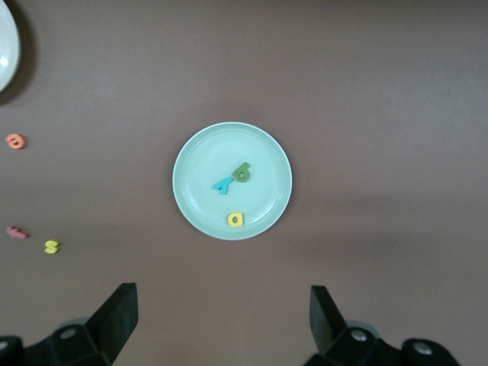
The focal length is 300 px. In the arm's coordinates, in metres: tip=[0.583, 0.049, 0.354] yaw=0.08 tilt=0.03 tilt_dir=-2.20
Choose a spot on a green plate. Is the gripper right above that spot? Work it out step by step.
Green plate: at (226, 145)
Going straight down, the gripper lands at: (241, 190)
Gap right in the picture: about -0.025 m
Gap up in the picture: about 0.078 m
Picture right, in the arm's axes = (cos(yaw), sin(yaw)) = (cos(0.08), sin(0.08)) = (0.997, 0.080)
Picture up, in the arm's axes = (-sin(yaw), cos(yaw)) = (-0.080, 0.997)
Move = gap right * picture right + gap up * picture up = -0.025 * (0.997, 0.080) + 0.078 * (-0.080, 0.997) = (-0.031, 0.076) m
New position = tip + move = (0.583, 0.049) + (-0.031, 0.076) = (0.552, 0.125) m
Distance to move = sqrt((-0.031)^2 + 0.076^2) = 0.082 m
Lined up (within 0.02 m)? 0.082 >= 0.02, so no
